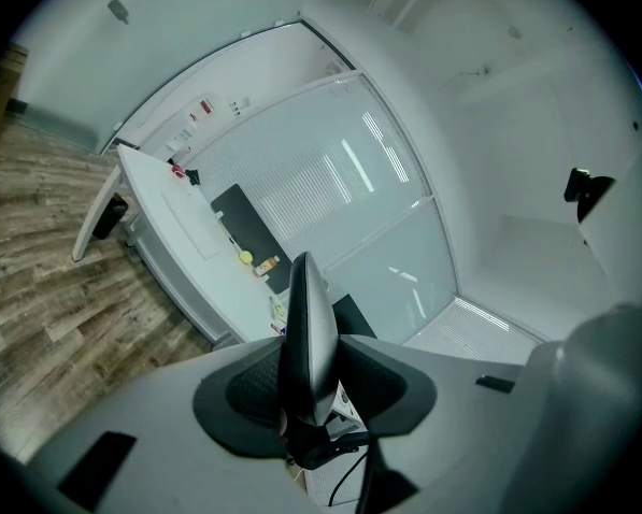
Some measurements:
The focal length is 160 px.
Where along the depth axis is the spot at pixel (305,334), counting from the camera, in millimetres? Roughly is fine. Tell me briefly. Answer: Estimated at 90 millimeters.
Estimate the camera's range to the point at (308,337). Use millimetres. Roughly is fine. Tell me briefly. Answer: 89 millimeters.
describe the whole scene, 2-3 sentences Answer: The view is wide-angle and rotated, with the gripper's black and grey parts filling the bottom of the frame. Beyond it is a white desk holding a dark flat panel and some small colourful items, beside glass panels that reflect the lights. The floor is wood-look planks and the walls are pale.
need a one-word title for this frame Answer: Office
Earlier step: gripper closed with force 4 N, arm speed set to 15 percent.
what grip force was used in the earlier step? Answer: The gripper closed with a force of 4 N.
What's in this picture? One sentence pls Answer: A tilted fisheye view from a gripper camera shows a white desk with a few small items on it, next to a glass partition in a room with a wood-look floor.
Would you say the spot at pixel (364,168) is behind the spot at pixel (445,311), depth-wise, from the camera's view? Write 1 for yes and 0 for no. Answer: 0
